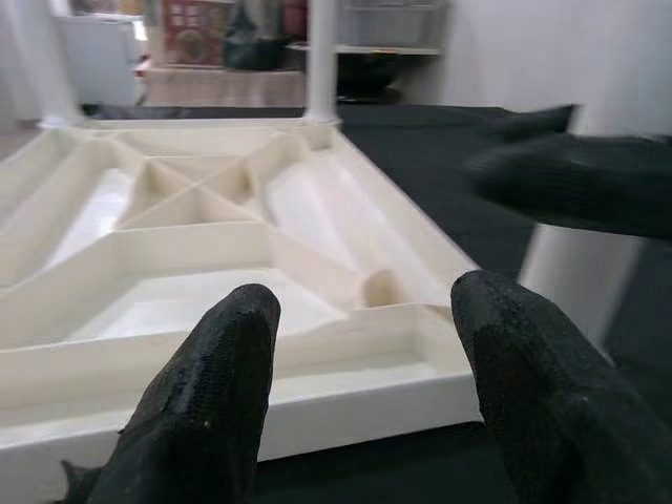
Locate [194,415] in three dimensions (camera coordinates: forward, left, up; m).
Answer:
(0.061, 0.022, -0.024)

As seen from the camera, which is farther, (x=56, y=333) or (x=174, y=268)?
(x=174, y=268)

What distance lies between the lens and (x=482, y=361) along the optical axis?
0.082 meters

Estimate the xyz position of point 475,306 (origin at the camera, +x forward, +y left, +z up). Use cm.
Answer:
(8.7, -2.7, -1.2)

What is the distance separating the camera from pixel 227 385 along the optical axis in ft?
0.222

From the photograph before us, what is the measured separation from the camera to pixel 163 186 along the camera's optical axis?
394 mm

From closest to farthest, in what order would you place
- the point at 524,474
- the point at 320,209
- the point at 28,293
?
the point at 524,474
the point at 28,293
the point at 320,209

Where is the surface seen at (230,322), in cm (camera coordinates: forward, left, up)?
(8.0, 2.1, -1.4)

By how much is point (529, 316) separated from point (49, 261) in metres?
0.307

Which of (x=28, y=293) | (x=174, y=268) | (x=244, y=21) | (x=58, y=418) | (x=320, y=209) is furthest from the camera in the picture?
(x=244, y=21)

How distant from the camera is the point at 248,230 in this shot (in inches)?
11.98

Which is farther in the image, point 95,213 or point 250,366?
point 95,213

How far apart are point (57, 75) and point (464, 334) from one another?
0.591m

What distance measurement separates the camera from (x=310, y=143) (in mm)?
563

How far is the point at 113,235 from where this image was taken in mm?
276

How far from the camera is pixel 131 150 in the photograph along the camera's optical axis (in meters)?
0.455

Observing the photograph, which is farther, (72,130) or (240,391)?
(72,130)

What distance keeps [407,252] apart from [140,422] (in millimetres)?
253

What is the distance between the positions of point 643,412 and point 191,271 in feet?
0.916

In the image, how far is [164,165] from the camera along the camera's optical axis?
1.353 ft

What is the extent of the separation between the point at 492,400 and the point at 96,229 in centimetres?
34.1

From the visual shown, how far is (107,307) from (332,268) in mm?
138

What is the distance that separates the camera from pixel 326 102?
1.964ft
